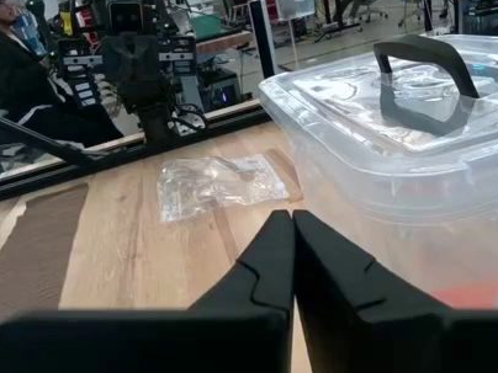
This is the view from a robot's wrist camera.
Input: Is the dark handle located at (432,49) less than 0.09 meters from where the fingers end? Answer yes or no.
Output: no
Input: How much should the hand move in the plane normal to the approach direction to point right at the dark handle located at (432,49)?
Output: right: 0.091 meters and up: 0.038 meters
